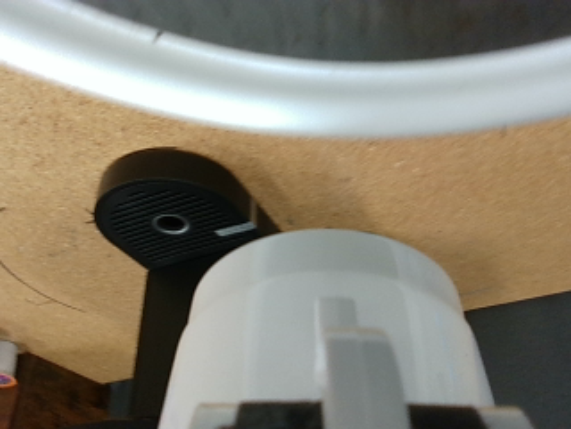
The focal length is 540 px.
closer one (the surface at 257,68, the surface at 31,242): surface at 257,68
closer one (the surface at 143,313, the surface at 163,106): surface at 163,106
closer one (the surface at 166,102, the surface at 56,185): surface at 166,102
